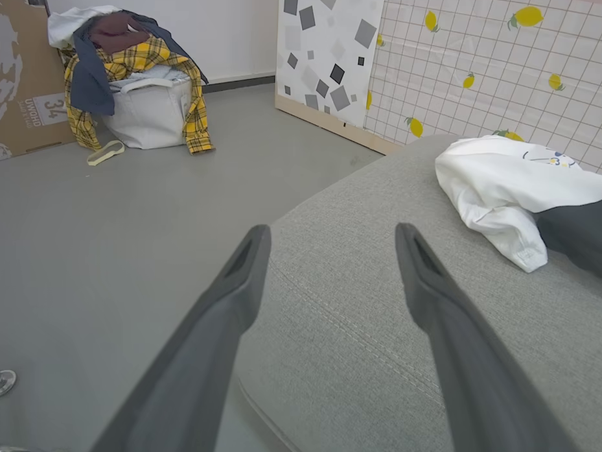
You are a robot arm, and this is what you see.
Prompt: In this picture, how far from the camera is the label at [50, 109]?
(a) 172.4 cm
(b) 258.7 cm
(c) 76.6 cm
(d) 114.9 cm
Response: d

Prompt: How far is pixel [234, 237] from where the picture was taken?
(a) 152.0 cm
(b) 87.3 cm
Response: b

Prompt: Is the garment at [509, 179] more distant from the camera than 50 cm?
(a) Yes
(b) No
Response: b

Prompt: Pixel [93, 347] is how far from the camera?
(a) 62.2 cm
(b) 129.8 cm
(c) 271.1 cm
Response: a

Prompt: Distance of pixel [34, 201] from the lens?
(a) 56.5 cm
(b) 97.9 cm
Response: b

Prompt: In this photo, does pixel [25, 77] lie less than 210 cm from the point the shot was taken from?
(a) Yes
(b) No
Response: a

